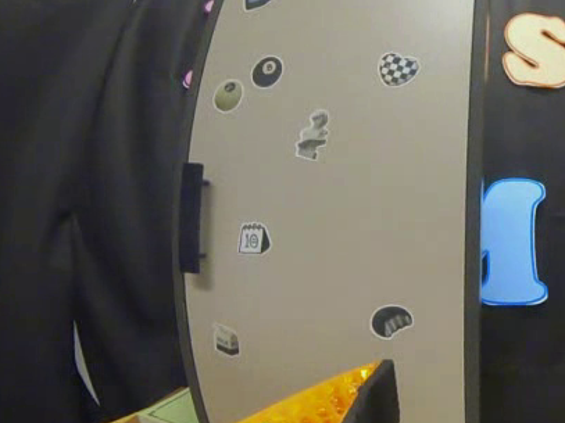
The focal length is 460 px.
(1) Which lies at the greater depth: point (x=168, y=3) or point (x=414, y=304)?
Solution: Point (x=168, y=3).
(2) Which lies at the greater depth: point (x=365, y=43) or point (x=226, y=110)?
Solution: Point (x=226, y=110).
(3) Which lies at the greater depth: point (x=540, y=147) or point (x=414, y=39)?
Solution: Point (x=540, y=147).
(4) Depth estimate for point (x=364, y=255), please. Report lengths in cm.
Solution: 41.5 centimetres.
(5) Can you measure point (x=364, y=255) to point (x=414, y=304) in cm?
Solution: 7.0 centimetres.
(6) Report the point-to-point distance between point (x=365, y=43) and point (x=414, y=39). Report lengths in cm.
Solution: 5.2 centimetres.
